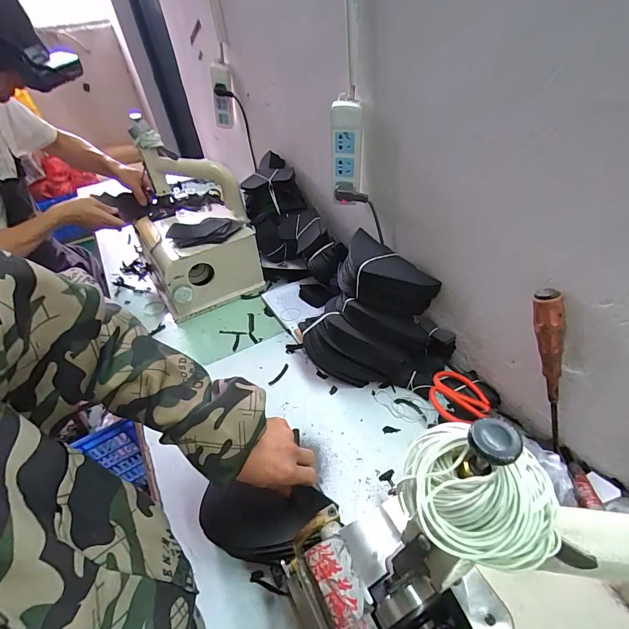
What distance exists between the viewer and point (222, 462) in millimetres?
369

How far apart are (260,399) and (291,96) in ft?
2.366

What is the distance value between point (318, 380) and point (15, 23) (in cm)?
77.3

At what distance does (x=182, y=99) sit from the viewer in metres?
2.197

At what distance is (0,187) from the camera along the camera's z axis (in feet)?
2.465

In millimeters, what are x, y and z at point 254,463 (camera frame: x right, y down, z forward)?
(-66, 165, 388)

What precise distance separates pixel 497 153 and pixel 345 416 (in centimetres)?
44.5

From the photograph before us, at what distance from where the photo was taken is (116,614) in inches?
8.40

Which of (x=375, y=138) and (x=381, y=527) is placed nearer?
(x=381, y=527)

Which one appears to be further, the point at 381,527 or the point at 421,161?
the point at 421,161

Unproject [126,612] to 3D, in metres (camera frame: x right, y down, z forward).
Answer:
(-0.120, 0.190, 0.218)

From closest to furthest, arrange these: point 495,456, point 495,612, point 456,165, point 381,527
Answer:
point 495,456
point 495,612
point 381,527
point 456,165

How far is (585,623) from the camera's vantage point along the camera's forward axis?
0.274m

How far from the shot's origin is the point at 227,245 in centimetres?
80.7

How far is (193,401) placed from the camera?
38.3 centimetres

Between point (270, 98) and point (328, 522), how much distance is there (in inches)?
35.72

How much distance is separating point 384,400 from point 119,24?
2.669 meters

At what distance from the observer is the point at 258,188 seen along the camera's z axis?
89.2 cm

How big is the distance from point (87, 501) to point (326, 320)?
44.0cm

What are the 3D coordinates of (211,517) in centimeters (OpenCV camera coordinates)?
(-13.9, 27.6, 47.1)

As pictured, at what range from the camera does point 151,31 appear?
2107 mm

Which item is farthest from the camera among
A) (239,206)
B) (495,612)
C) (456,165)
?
(239,206)

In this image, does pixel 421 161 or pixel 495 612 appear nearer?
pixel 495 612
